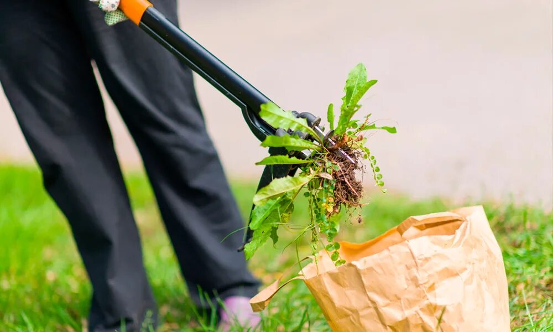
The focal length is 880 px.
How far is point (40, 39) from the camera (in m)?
1.95
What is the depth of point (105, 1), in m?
1.76
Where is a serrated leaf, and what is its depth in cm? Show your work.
Location: (284, 119)
Endpoints: (261, 109), (318, 135)
Size in the image = sqrt((318 - 261)^2 + (135 - 109)^2) = 63 px
Physical size: about 11.3 cm
Depth = focal length * physical size / size in the image = 880 * 11.3 / 63 = 157.8 cm
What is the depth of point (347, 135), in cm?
160.9
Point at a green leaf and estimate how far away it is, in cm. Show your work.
Location: (353, 96)
Endpoints: (339, 135), (363, 65)
Size in the image = sqrt((363 - 339)^2 + (135 - 65)^2) = 74 px
Physical size: about 13.5 cm
Depth = focal length * physical size / size in the image = 880 * 13.5 / 74 = 160.5 cm
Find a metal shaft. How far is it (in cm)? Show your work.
Location: (209, 69)
Endpoints: (145, 11), (274, 129)
Size in the image = sqrt((274 - 145)^2 + (129 - 11)^2) = 175 px
Physical size: about 34.1 cm
Depth = focal length * physical size / size in the image = 880 * 34.1 / 175 = 171.5 cm
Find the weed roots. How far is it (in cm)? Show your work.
Location: (347, 179)
Endpoints: (346, 148), (349, 207)
Size in the image = sqrt((349 - 346)^2 + (207 - 148)^2) = 59 px
Physical size: about 10.8 cm
Depth = focal length * physical size / size in the image = 880 * 10.8 / 59 = 161.1 cm
